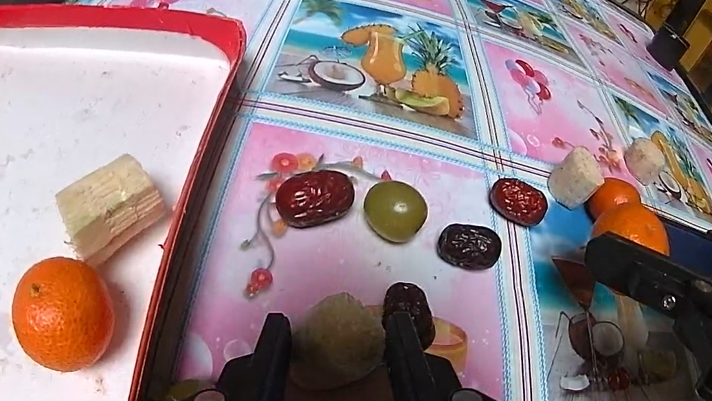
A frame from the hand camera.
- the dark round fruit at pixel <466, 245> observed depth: 15.9cm
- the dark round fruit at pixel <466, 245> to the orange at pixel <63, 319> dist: 14.9cm
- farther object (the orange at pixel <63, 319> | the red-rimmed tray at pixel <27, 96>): the red-rimmed tray
